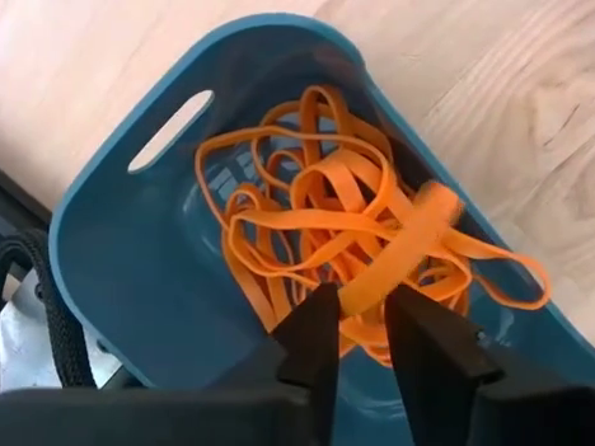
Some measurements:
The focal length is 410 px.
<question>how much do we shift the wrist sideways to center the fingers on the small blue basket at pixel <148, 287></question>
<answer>Left: 6.8 cm.</answer>
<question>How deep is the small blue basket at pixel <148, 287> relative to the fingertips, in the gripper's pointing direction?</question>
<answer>2.6 cm.</answer>
